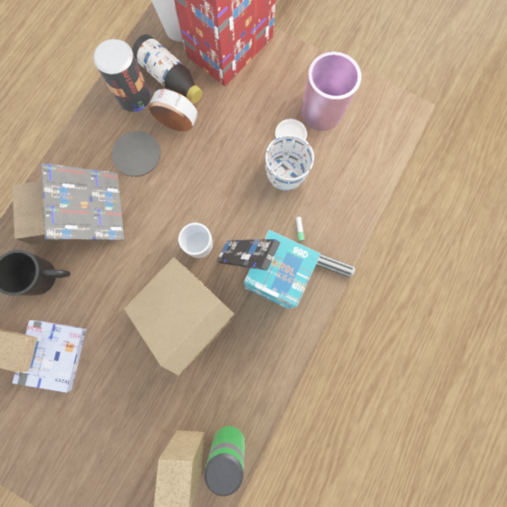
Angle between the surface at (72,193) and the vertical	52°
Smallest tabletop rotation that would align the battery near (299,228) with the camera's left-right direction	83°
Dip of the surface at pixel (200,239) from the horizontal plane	1°
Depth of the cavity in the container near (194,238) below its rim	5 centimeters
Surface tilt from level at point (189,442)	90°
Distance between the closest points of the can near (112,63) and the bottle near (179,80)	2 centimeters
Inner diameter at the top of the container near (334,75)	8 centimeters
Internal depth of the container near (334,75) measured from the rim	10 centimeters
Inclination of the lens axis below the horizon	80°
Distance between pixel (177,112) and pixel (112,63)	13 centimeters
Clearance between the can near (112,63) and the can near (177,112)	3 centimeters
